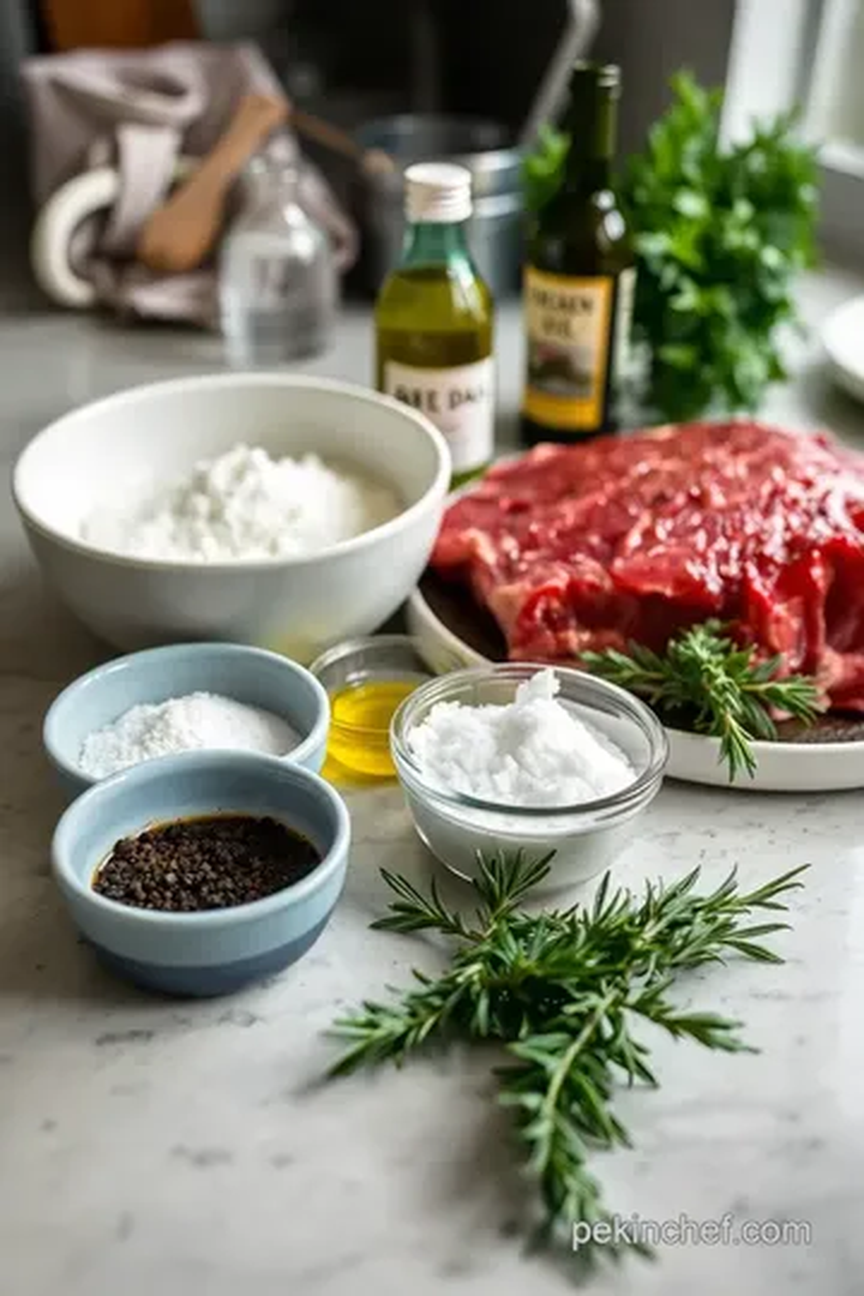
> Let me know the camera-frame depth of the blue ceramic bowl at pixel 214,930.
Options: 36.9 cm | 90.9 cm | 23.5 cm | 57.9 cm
90.9 cm
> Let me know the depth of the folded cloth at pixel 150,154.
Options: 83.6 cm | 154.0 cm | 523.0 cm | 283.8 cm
154.0 cm
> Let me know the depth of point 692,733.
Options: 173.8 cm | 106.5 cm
106.5 cm
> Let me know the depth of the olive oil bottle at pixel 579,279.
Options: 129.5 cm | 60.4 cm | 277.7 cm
129.5 cm
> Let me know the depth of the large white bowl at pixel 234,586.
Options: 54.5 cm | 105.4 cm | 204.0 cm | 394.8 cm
105.4 cm
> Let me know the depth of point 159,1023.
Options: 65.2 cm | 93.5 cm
93.5 cm
